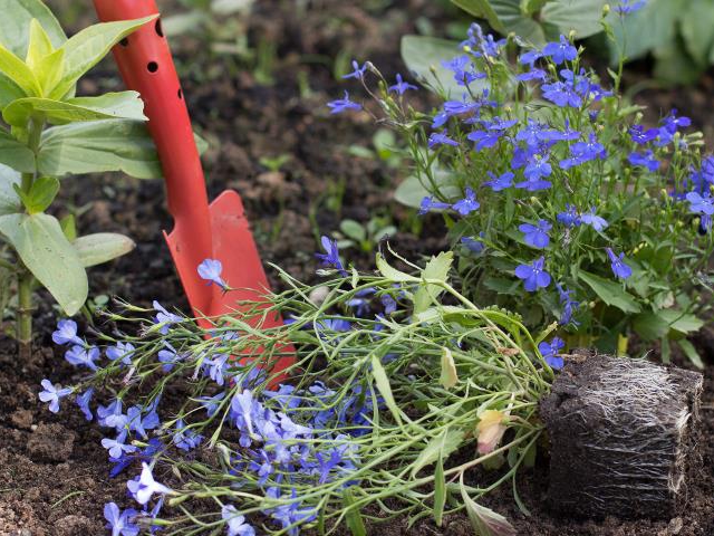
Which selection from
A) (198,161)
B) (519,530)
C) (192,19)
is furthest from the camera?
(192,19)

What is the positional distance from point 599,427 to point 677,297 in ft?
2.00

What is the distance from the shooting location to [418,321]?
185 centimetres

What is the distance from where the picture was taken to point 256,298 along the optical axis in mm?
2399

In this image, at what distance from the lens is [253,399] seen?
194cm

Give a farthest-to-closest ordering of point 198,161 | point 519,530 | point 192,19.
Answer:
point 192,19 → point 198,161 → point 519,530

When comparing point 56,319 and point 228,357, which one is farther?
point 56,319

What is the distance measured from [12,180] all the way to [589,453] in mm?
1297

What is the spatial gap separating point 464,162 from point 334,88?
1480 millimetres

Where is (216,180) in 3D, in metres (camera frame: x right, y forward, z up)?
(-0.39, 3.04, 0.24)

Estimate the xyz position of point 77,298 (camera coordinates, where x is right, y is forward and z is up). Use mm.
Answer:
(-522, 2068, -57)

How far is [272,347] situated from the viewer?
78.6 inches

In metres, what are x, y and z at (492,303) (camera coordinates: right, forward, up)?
(0.28, 2.23, -0.07)

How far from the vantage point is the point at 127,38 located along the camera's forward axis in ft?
7.19

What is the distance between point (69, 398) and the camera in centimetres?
227

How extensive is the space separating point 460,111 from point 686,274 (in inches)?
22.3

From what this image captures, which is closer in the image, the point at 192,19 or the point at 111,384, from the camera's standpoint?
the point at 111,384

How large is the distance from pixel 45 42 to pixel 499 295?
3.27ft

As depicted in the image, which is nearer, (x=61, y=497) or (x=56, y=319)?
(x=61, y=497)

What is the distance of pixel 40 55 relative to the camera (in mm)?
2042

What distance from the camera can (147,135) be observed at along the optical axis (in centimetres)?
229

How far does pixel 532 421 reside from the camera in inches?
79.2

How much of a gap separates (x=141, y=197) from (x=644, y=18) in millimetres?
1766
